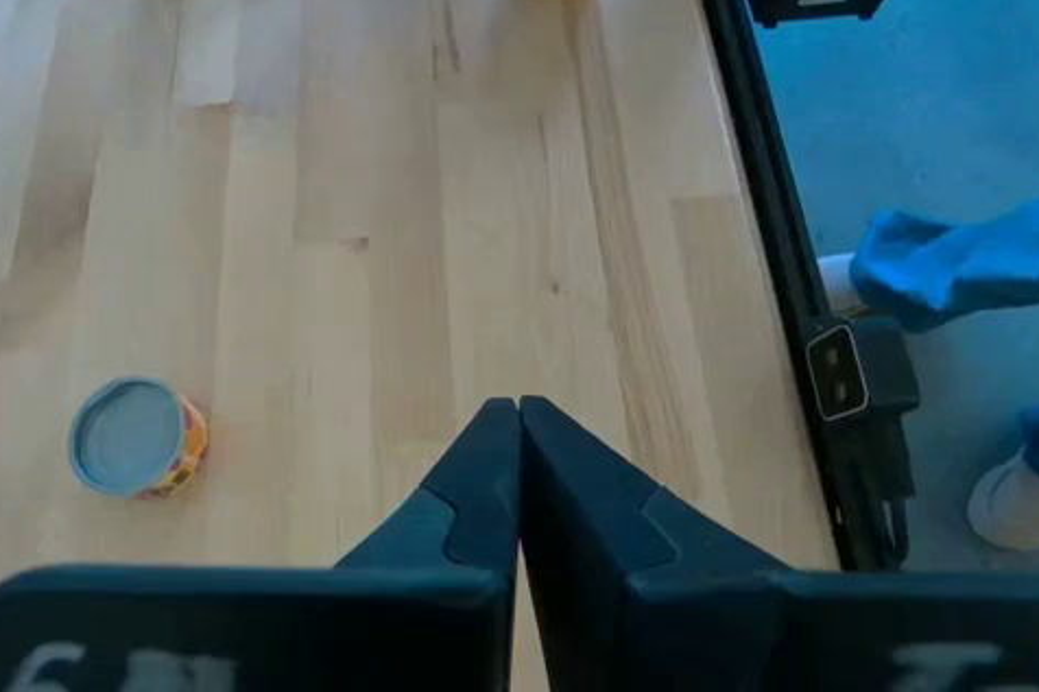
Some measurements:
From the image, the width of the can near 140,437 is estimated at 7.1 centimetres.
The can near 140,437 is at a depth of 37.9 centimetres.
